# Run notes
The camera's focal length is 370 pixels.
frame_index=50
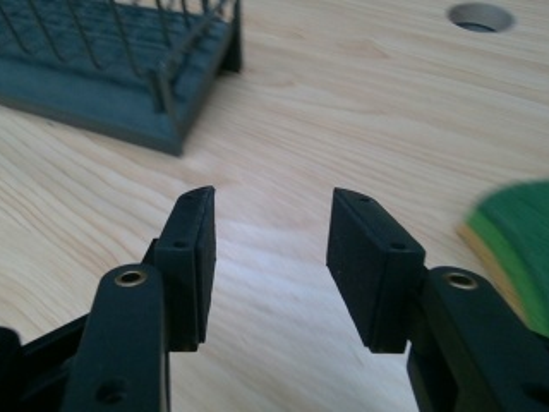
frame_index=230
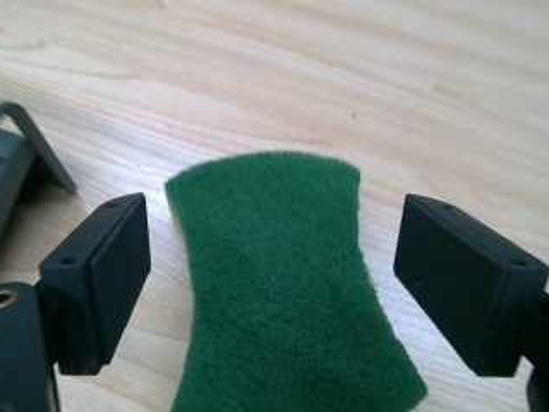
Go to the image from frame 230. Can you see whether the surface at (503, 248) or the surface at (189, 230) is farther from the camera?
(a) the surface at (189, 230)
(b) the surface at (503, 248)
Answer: (a)
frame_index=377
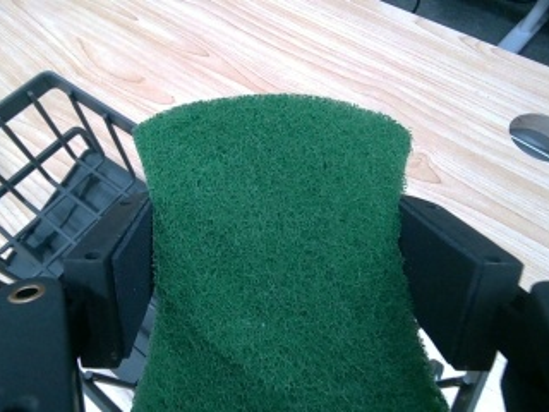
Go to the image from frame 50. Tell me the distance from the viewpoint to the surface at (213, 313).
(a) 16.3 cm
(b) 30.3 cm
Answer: (a)
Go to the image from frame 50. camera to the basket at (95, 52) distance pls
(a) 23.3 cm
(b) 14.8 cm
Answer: (a)
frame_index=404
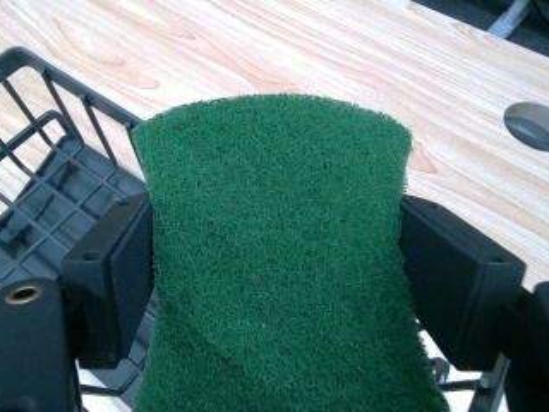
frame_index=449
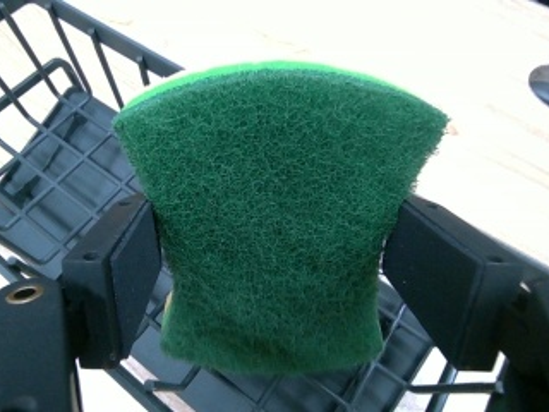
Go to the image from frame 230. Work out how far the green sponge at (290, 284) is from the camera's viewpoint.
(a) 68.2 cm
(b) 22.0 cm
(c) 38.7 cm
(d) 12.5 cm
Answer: (d)
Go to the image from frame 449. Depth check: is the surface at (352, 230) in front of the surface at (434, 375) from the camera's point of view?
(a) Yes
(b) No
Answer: (a)
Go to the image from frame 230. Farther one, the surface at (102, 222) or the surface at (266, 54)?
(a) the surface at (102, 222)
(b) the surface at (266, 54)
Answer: (b)
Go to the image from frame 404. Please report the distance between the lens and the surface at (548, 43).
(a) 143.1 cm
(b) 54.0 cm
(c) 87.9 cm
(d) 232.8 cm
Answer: (a)
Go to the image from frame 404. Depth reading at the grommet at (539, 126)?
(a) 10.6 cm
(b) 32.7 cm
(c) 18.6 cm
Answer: (b)
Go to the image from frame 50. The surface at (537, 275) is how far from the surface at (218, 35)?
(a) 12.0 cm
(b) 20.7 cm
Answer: (b)
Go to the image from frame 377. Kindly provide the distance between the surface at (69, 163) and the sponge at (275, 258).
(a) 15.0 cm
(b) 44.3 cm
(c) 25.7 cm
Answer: (c)
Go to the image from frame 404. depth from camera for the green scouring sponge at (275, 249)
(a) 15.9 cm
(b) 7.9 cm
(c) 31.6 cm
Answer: (b)
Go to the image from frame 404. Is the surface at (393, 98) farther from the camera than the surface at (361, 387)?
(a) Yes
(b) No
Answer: (a)
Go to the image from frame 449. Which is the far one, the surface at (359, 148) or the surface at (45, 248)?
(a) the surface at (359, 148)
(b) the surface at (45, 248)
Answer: (b)
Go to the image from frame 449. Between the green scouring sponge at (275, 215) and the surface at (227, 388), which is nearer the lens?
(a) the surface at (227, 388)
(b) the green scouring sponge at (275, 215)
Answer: (b)
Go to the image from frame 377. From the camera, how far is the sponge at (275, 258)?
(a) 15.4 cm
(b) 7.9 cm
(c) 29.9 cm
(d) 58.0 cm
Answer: (b)
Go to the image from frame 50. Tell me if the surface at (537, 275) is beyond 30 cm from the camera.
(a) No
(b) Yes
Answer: (a)
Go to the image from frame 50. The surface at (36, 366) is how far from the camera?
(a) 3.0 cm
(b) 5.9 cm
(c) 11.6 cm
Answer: (b)
